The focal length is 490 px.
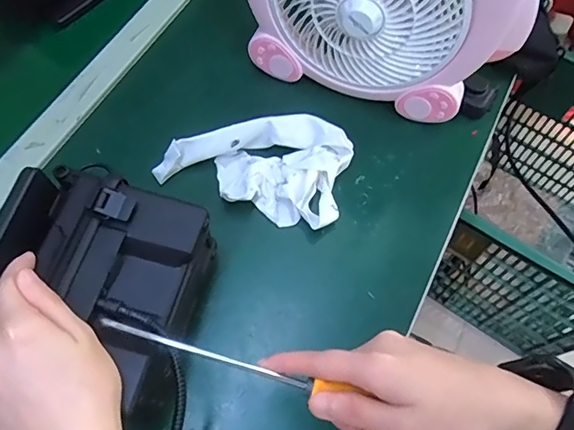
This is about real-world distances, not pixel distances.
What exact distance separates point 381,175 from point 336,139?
6.1 centimetres

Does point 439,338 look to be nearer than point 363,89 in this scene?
No

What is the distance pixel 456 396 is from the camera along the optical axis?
11.03 inches

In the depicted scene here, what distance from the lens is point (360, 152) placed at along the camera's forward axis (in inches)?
20.26

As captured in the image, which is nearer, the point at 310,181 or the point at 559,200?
the point at 310,181

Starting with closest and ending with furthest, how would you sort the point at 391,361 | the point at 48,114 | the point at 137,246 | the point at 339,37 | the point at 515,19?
the point at 391,361 → the point at 137,246 → the point at 515,19 → the point at 339,37 → the point at 48,114

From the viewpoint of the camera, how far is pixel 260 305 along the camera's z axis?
0.450m

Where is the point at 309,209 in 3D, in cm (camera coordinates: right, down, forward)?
(2.2, -0.6, 47.4)

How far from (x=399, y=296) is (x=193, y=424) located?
0.212 m

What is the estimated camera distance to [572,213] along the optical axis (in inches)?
47.32

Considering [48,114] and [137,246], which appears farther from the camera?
[48,114]

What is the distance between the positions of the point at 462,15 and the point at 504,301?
729 mm

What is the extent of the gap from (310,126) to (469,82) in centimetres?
18.1

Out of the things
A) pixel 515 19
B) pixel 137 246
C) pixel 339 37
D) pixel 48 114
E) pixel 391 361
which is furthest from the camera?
pixel 48 114

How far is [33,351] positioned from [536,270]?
79.7cm

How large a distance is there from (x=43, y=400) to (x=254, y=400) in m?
0.181

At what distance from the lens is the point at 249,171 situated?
483 millimetres

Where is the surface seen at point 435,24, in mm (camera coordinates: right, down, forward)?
(135, -173, 441)

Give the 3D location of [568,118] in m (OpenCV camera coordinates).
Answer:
(0.612, -0.210, 1.059)

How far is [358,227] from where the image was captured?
0.485 m

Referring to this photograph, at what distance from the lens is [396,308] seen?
1.464ft

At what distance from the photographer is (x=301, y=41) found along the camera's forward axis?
50.5cm

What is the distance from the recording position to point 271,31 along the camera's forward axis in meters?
0.508
